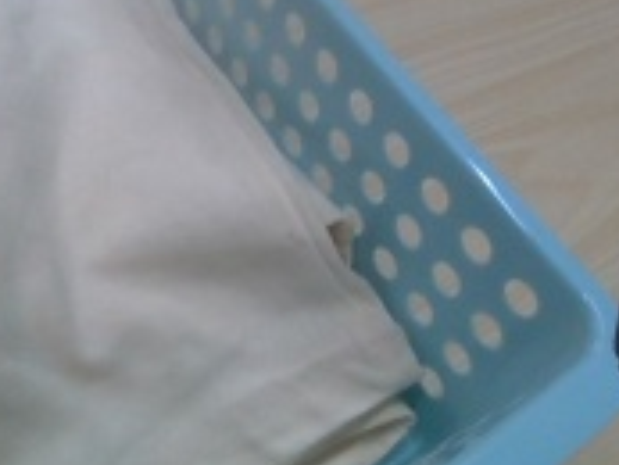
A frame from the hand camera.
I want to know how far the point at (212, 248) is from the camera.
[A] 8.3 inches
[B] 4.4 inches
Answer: [A] 8.3 inches
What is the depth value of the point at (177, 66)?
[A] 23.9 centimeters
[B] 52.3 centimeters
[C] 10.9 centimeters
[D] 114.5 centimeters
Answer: [A] 23.9 centimeters
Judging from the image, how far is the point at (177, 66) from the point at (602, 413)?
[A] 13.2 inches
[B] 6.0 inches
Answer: [B] 6.0 inches
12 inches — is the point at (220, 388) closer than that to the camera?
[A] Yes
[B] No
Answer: [A] Yes
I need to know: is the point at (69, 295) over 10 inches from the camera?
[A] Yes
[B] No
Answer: [B] No
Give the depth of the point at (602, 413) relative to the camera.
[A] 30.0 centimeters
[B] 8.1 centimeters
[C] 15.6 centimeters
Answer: [C] 15.6 centimeters
